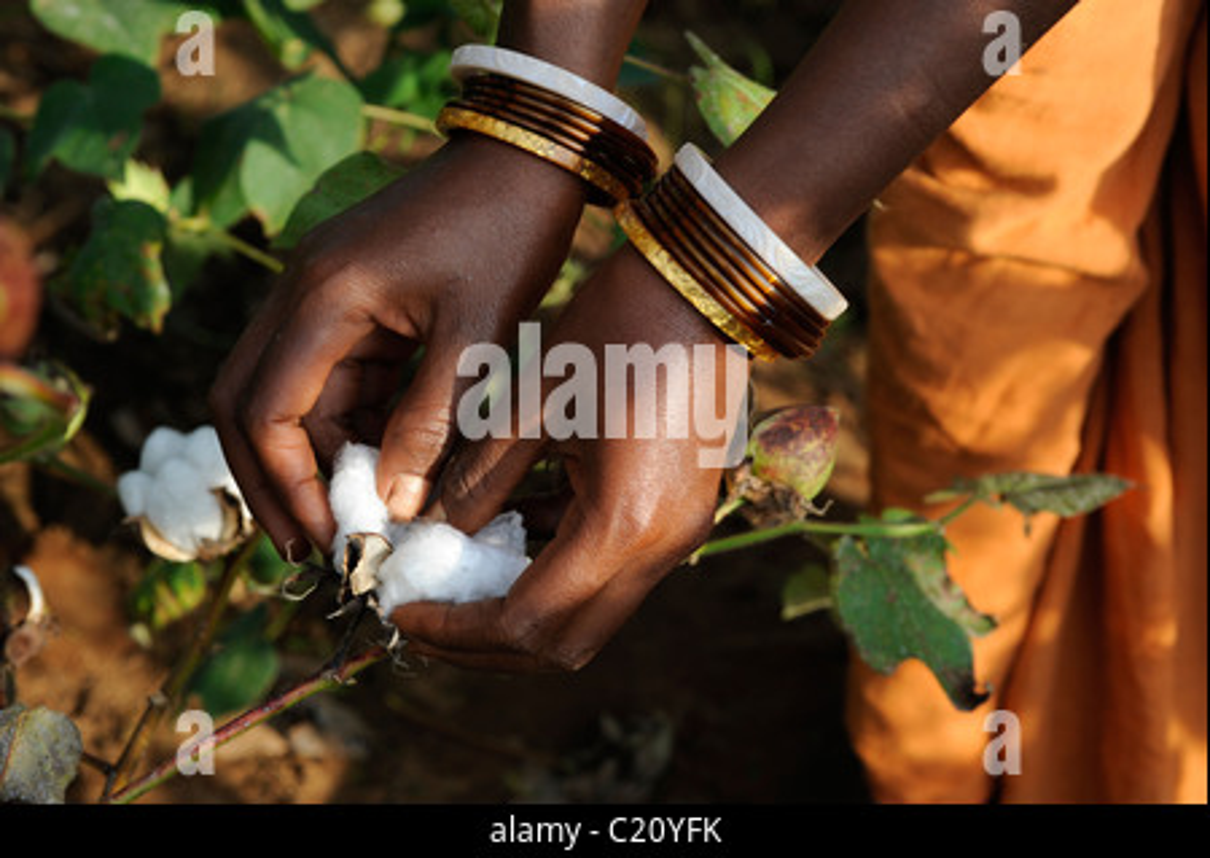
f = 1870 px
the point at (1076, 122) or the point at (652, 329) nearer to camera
the point at (652, 329)
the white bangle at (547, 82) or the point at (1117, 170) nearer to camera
the white bangle at (547, 82)
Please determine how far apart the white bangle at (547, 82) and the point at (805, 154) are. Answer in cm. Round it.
9 cm
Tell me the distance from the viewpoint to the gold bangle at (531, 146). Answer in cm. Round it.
59 cm
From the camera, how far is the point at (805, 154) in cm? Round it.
56 cm
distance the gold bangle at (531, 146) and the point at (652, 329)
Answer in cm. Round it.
8 cm
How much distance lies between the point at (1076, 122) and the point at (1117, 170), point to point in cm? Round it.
5 cm
